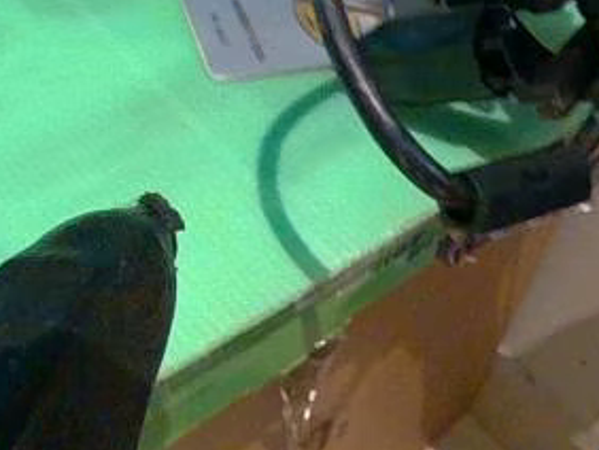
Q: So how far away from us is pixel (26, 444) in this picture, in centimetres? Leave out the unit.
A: 6.6
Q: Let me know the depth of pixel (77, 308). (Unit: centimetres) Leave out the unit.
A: 7.6
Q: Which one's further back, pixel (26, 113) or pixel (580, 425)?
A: pixel (580, 425)
